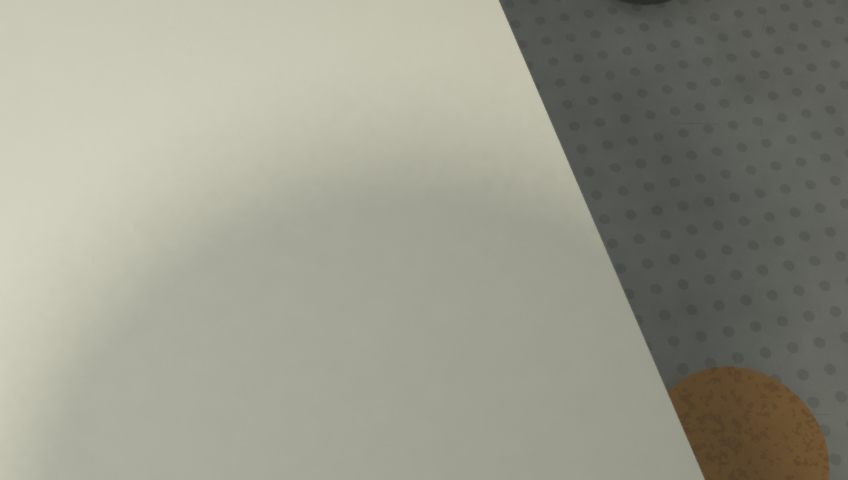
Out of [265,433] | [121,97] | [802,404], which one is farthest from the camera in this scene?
[802,404]

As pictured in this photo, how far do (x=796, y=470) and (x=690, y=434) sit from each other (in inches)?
2.32

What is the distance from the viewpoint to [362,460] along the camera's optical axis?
0.179 metres

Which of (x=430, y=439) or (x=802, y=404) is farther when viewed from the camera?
(x=802, y=404)

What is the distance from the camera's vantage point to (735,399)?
2.077ft

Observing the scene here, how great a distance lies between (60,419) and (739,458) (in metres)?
0.502

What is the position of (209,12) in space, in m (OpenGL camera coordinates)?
(-0.040, 0.043, -0.216)

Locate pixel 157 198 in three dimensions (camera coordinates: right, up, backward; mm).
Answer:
(-46, 7, -198)

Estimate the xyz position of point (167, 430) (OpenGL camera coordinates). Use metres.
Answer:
(-0.040, -0.030, -0.179)

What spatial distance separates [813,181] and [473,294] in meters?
0.565

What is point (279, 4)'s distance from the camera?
0.218 m

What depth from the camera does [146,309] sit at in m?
0.188

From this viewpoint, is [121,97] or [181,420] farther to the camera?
[121,97]

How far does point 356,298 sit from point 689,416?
1.545ft

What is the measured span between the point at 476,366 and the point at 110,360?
0.193 ft

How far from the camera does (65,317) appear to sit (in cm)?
18.7

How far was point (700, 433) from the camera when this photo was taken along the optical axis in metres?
0.623

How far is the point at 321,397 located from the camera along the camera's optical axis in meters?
0.183

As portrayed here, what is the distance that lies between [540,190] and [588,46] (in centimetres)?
55.9

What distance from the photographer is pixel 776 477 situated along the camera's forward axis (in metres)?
0.614

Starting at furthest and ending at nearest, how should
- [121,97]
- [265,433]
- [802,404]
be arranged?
[802,404], [121,97], [265,433]

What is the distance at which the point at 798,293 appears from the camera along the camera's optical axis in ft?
2.199
